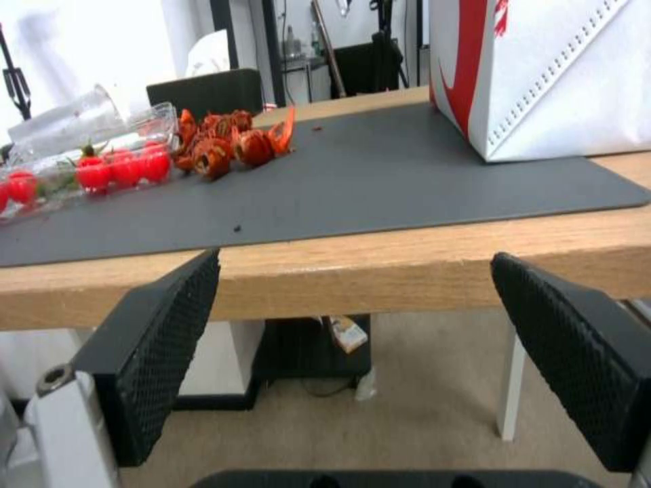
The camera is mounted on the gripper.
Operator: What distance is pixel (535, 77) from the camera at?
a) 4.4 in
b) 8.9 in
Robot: b) 8.9 in
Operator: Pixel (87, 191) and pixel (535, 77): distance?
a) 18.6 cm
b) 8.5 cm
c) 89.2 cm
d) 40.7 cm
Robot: d) 40.7 cm
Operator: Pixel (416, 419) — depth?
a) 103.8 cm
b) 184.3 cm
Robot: a) 103.8 cm
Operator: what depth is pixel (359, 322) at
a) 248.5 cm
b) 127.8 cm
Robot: b) 127.8 cm
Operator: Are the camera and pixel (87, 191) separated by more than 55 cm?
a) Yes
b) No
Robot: b) No
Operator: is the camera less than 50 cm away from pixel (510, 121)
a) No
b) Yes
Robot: b) Yes
